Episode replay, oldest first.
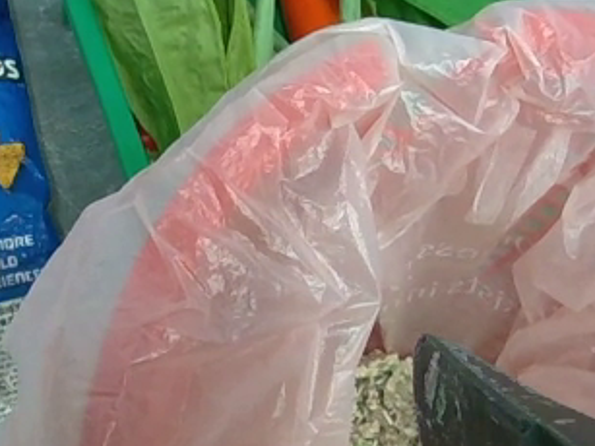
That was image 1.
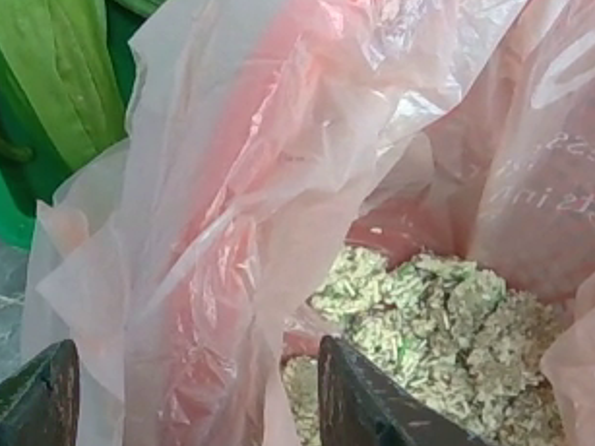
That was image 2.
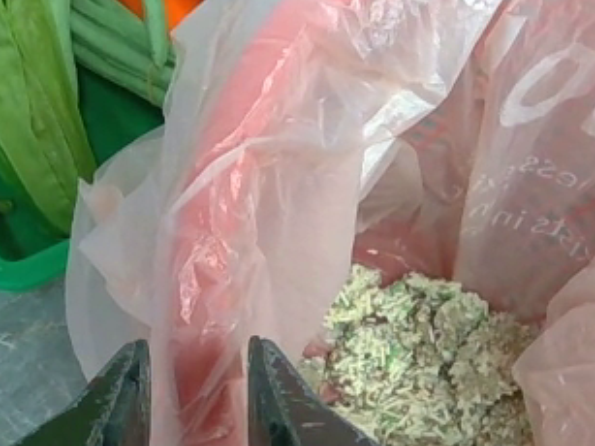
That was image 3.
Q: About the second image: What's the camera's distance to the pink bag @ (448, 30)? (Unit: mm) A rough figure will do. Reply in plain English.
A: I'd say 167 mm.
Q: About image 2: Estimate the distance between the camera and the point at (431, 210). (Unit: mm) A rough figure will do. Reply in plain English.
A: The depth is 345 mm.
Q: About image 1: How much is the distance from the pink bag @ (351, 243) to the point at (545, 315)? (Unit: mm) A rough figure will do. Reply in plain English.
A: Looks like 141 mm.
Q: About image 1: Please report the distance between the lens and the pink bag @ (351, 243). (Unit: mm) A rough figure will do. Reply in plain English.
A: Its depth is about 184 mm.
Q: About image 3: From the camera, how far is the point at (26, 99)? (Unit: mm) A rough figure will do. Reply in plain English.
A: Around 319 mm.
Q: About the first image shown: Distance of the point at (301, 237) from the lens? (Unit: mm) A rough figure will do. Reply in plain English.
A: Approximately 176 mm.
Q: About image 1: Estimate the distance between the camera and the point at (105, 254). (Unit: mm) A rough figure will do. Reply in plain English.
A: I'd say 160 mm.
